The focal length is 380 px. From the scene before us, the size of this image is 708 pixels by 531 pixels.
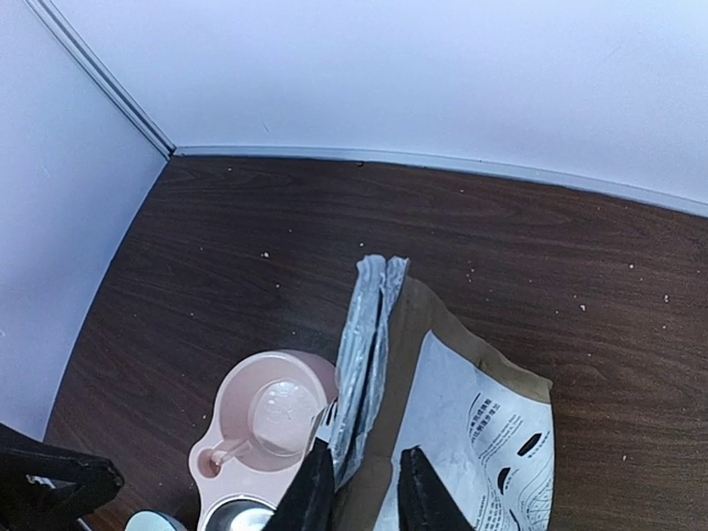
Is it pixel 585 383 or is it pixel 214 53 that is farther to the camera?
pixel 214 53

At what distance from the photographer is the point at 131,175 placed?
2.271 ft

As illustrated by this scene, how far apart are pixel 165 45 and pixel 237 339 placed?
468mm

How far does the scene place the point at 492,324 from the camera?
1.279 feet

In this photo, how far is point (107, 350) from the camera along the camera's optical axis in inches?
20.84

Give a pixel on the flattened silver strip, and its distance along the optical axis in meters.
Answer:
(365, 332), 0.114 meters

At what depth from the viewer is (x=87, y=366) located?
0.53 metres

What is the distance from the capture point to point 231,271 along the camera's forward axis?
52.3 cm

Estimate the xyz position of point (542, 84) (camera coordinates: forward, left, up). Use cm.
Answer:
(35.4, -20.6, 20.1)

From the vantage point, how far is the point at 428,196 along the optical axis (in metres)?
0.49

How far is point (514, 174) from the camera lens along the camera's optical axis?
18.48 inches

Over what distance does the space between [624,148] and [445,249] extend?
0.27 meters

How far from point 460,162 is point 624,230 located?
0.24 meters

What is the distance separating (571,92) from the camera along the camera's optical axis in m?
0.34

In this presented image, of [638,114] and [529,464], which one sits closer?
[529,464]

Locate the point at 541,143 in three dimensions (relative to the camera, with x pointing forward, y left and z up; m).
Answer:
(0.428, -0.234, 0.154)

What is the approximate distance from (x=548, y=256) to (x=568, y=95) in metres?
0.19

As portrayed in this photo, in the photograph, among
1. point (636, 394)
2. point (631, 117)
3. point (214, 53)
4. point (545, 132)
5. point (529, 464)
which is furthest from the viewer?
point (214, 53)
